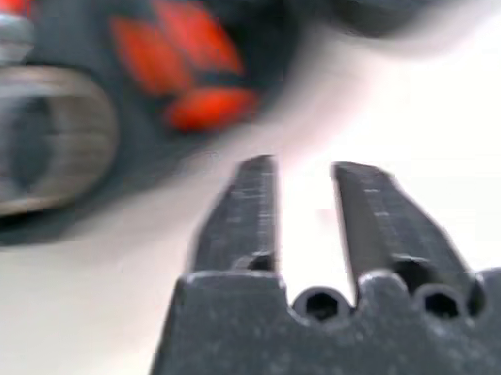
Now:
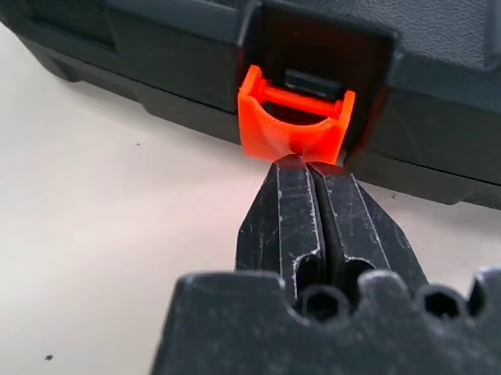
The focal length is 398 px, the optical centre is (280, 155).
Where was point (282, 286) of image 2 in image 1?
on the gripper
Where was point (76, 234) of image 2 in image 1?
out of view
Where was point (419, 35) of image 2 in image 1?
out of view
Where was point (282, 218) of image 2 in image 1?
on the gripper
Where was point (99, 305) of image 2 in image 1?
out of view
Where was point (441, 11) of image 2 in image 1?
out of view
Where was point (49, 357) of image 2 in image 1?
out of view
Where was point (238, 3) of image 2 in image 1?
out of view
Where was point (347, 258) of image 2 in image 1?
on the gripper
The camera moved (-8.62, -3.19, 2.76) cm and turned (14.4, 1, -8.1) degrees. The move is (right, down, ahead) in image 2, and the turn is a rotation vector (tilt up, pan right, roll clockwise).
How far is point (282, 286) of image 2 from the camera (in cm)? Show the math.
In image 1: it moves with the camera, so can't triangulate
Depth ≈ 5.0 cm
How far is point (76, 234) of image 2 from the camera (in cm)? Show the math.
In image 1: out of view, so can't triangulate
Depth ≈ 13.1 cm
